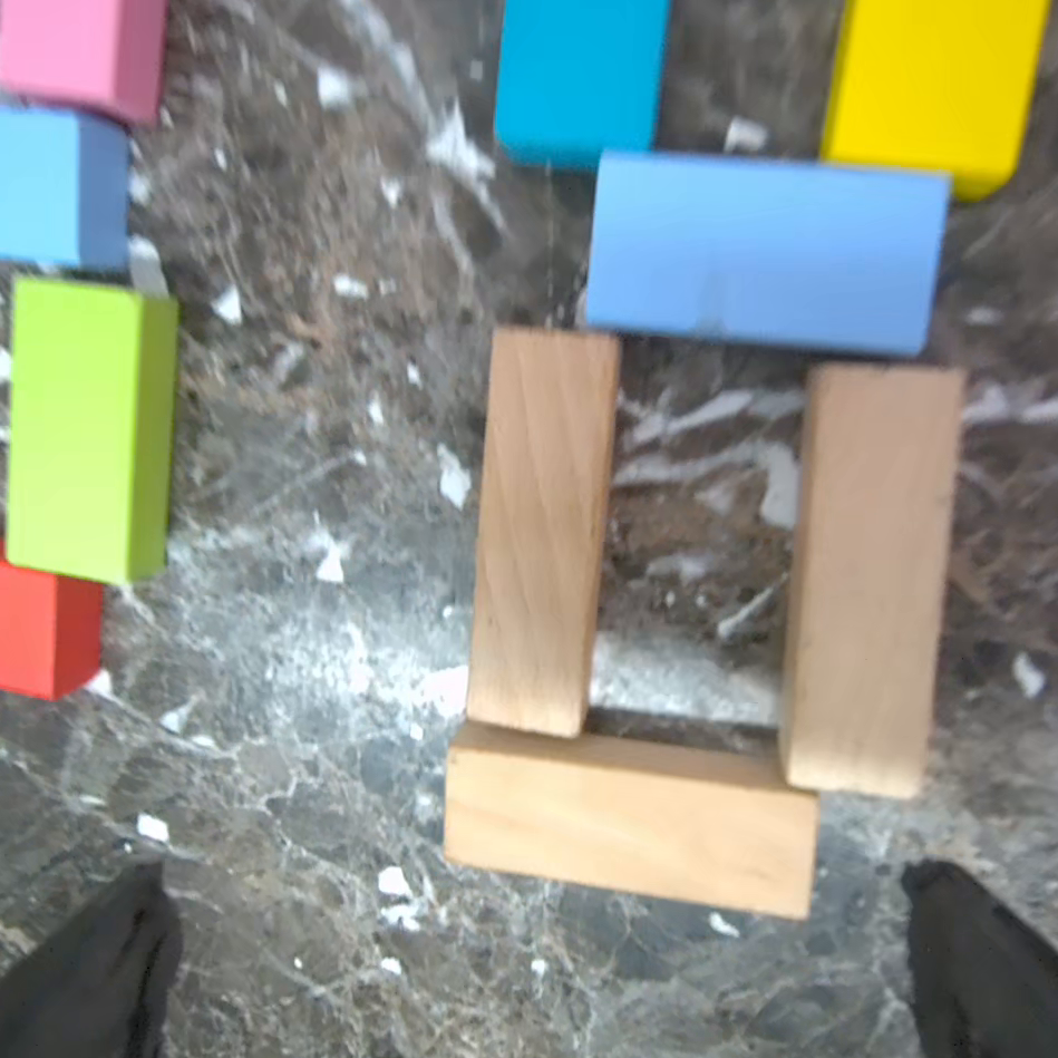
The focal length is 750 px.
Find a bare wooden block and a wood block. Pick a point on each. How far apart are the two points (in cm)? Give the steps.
Bare wooden block: at (599, 811), depth ≈ 15.1 cm
Wood block: at (882, 416), depth ≈ 13.4 cm
Difference in the image plane ≈ 8.8 cm
Depth difference = 15.1 − 13.4 = 1.7 cm
Straight-line distance = √(difference in the image plane² + depth difference²) = √(8.8² + 1.7²) = 9.0 cm
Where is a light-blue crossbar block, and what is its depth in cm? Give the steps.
Pixel: (734, 249)
Edges: (592, 236), (937, 267)
Apparent size = √((937 − 592)² + (267 − 236)²) = 346 px
Actual size ≈ 6.1 cm
Depth = focal length × actual size / apparent size = 750 × 6.1 / 346 = 13.2 cm
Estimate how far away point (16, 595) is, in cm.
17.3
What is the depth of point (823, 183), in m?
0.13
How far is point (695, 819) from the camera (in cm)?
14.8
